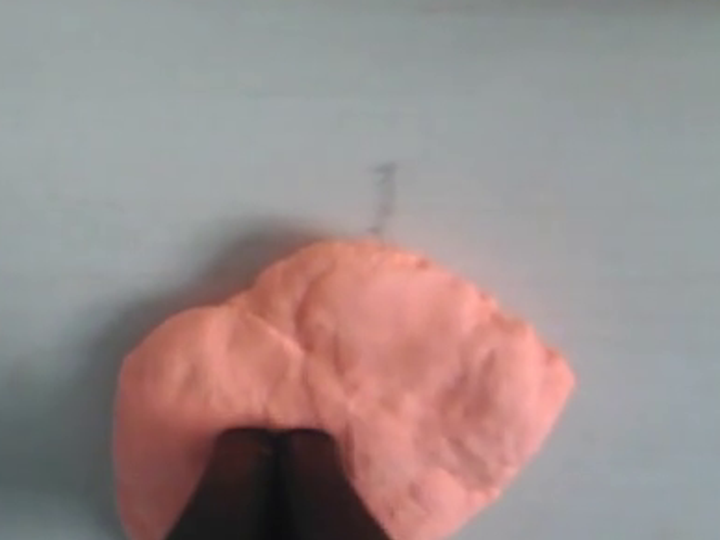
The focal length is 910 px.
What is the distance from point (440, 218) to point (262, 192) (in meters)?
0.023

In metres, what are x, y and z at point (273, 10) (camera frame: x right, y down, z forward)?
(-0.010, -0.031, 0.108)

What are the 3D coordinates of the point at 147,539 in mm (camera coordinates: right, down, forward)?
(-29, 37, 125)

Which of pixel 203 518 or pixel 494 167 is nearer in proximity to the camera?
pixel 203 518

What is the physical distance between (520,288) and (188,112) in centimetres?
4.8

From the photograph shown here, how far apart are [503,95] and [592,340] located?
0.034 meters

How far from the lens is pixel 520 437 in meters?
0.115

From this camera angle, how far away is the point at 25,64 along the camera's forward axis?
111mm

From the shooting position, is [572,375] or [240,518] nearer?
[240,518]

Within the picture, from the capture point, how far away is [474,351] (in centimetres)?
11.2

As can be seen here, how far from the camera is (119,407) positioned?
0.400 ft

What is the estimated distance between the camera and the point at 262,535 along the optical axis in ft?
0.293

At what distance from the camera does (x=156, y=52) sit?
11.0cm

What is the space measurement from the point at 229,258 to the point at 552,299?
0.042 m

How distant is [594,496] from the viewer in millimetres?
130

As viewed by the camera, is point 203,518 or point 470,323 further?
point 470,323

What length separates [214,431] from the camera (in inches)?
4.65

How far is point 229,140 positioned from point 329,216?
1.6 cm

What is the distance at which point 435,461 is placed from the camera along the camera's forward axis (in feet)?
0.384

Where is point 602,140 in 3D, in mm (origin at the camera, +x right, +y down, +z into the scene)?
(29, -16, 113)

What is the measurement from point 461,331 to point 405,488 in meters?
0.022
